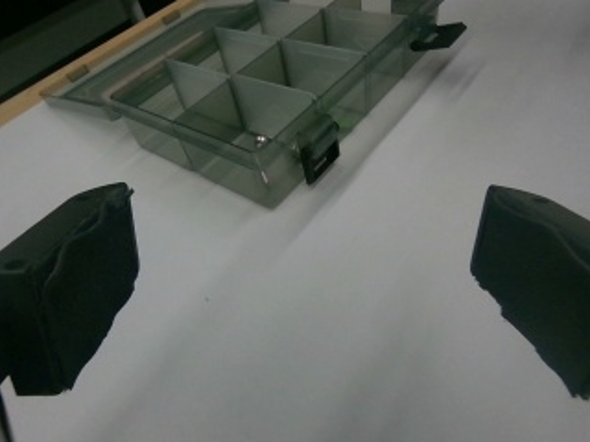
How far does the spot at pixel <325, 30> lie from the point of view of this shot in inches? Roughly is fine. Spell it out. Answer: eleven inches
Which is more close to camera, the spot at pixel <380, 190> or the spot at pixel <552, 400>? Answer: the spot at pixel <552, 400>
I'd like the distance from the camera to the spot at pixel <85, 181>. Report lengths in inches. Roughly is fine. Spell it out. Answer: ten inches
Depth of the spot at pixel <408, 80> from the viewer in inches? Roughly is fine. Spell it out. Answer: eleven inches
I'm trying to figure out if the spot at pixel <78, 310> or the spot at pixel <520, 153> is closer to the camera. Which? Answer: the spot at pixel <78, 310>
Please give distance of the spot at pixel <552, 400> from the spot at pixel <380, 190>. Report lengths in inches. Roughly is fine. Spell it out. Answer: five inches
